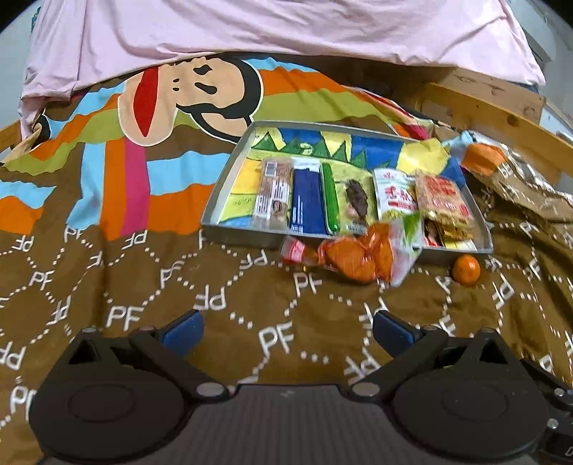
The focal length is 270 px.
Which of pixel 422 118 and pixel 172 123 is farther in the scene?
pixel 422 118

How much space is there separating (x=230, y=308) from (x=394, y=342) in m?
0.155

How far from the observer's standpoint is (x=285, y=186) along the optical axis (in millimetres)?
324

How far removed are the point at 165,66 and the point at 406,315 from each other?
0.634 metres

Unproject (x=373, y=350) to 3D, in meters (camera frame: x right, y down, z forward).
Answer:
(0.068, 0.082, 0.197)

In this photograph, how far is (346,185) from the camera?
368mm

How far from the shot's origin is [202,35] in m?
0.440

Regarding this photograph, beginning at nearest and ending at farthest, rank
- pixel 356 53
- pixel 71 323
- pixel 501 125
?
1. pixel 71 323
2. pixel 501 125
3. pixel 356 53

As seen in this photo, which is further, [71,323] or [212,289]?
[212,289]

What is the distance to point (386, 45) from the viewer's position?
1.529ft

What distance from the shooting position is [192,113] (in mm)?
399

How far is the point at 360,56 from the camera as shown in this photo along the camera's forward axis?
0.488 meters

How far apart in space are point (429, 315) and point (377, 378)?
7.63 inches

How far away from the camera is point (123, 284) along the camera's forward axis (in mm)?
231

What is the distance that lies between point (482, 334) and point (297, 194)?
287 millimetres

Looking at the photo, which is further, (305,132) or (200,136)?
(305,132)

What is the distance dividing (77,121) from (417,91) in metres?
0.847

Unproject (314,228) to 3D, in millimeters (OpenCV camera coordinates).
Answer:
(29, -24, 309)

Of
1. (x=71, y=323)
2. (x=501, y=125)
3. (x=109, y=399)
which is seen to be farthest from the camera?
(x=501, y=125)

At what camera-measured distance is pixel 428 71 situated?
52.7 centimetres

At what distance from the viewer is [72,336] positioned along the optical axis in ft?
0.489

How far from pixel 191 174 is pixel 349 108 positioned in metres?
0.325

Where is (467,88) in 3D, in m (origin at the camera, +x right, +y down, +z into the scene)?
(0.431, -0.387, 0.445)
